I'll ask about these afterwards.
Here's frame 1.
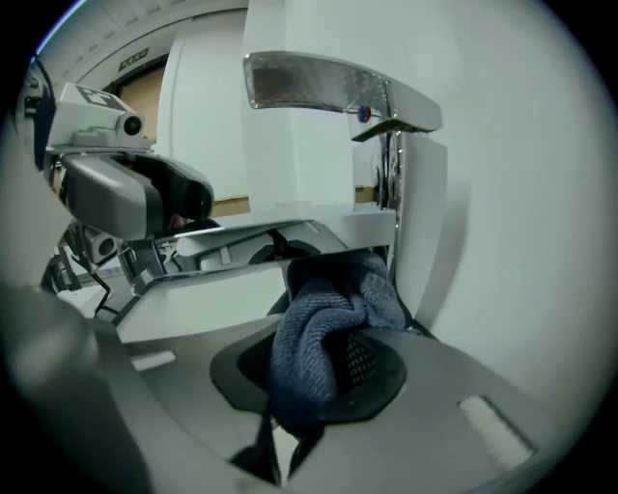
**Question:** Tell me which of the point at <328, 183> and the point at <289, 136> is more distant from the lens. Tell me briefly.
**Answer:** Probably the point at <289, 136>.

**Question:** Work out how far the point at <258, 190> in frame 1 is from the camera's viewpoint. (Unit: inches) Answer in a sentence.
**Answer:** I'd say 20.0 inches.

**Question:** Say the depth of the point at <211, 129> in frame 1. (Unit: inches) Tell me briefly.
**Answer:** About 23.2 inches from the camera.

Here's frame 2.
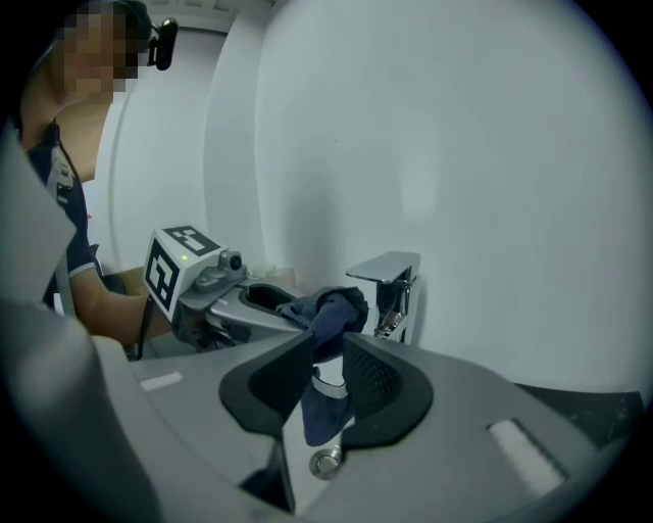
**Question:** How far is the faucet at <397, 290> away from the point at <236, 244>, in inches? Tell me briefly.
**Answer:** Estimated: 21.0 inches.

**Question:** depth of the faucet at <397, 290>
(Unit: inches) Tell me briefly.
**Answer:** Depth: 6.1 inches.

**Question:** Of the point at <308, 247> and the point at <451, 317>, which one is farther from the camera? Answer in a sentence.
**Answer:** I think the point at <308, 247>.

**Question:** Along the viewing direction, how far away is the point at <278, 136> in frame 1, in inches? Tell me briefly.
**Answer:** 18.1 inches from the camera.

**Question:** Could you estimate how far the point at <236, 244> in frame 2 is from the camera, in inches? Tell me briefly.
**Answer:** Somewhere near 19.6 inches.

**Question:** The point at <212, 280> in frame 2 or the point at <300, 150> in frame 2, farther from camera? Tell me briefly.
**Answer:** The point at <300, 150> in frame 2, I'd say.

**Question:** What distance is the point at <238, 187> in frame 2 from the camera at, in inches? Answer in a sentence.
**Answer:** The camera is 18.8 inches from the point at <238, 187> in frame 2.

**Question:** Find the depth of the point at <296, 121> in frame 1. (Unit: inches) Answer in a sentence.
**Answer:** The depth is 15.8 inches.

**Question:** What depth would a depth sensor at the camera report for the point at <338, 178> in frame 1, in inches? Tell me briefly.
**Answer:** Somewhere near 10.8 inches.

